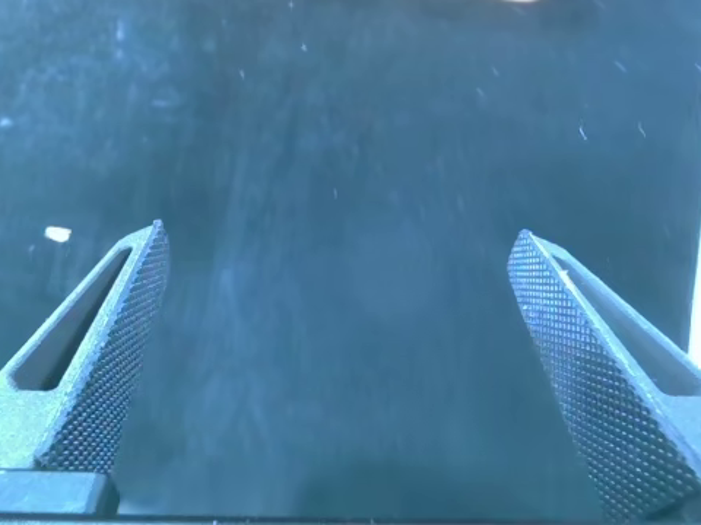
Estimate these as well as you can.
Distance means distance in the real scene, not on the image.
I'm wondering how far the point at (x=443, y=321) is from the point at (x=313, y=407). A rough figure will do. Use a full sentence.
=> In the real scene, the point at (x=313, y=407) and the point at (x=443, y=321) are separated by 118 mm, point to point.
I'm wondering how far the point at (x=529, y=352) is from the point at (x=327, y=295). A rough figure will do. Use a full sentence.
=> In the real scene, the point at (x=327, y=295) and the point at (x=529, y=352) are separated by 156 mm, point to point.
I'm wondering how far the point at (x=564, y=464) is from the point at (x=257, y=150). A rough figure will do. Use a full sentence.
=> In the real scene, the point at (x=257, y=150) and the point at (x=564, y=464) are separated by 332 mm, point to point.
Let me know whether the point at (x=257, y=150) is farther from the camera than 200 mm.
=> Yep
Work out how far the point at (x=529, y=352) is from the camera's viewpoint. A rough figure will do. Tell me briefly.
=> The depth of the point at (x=529, y=352) is 366 mm.
At what distance from the camera does the point at (x=564, y=464) appear? A rough figure will do. Use a full sentence.
=> Seen from the camera, the point at (x=564, y=464) lies at a depth of 355 mm.
